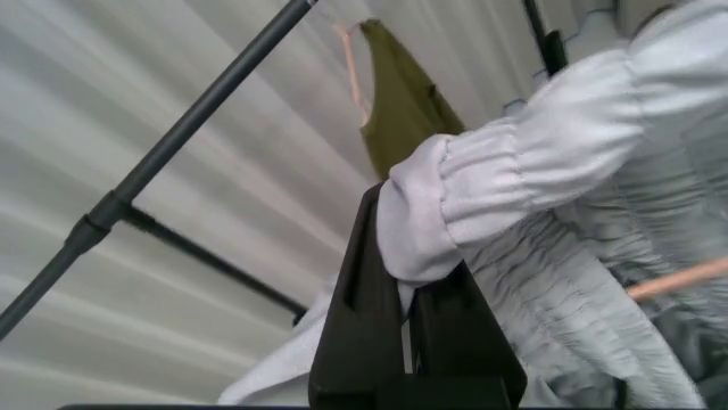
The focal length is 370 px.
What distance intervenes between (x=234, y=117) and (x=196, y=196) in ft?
0.87

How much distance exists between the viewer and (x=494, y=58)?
4.943ft

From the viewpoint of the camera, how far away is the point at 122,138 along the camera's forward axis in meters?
0.93

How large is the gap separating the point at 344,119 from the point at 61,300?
0.98m

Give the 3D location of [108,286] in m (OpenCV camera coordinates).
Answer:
(-0.730, 0.224, 1.056)

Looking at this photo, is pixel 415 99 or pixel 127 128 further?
pixel 127 128

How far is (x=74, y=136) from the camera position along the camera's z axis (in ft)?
2.88

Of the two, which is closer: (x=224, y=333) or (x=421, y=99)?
(x=421, y=99)

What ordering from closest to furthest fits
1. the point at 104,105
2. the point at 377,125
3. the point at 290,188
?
the point at 377,125 → the point at 104,105 → the point at 290,188

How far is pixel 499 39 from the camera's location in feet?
4.84

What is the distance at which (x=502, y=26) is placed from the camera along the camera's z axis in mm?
1458

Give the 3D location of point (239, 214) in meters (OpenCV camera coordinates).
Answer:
(-0.394, 0.018, 1.199)

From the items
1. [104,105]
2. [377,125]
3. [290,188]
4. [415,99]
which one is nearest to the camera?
[377,125]

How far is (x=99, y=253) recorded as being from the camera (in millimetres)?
997

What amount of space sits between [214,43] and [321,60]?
0.31m

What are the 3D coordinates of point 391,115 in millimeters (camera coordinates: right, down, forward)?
(51, -148, 581)

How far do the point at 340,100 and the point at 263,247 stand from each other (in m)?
0.57

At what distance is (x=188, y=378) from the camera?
1.30 m

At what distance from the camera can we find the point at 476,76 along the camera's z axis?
1.50 m

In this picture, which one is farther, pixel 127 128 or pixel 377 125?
pixel 127 128

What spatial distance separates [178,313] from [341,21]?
107.5cm

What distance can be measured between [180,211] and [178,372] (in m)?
0.60

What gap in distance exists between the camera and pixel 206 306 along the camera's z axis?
4.104 feet
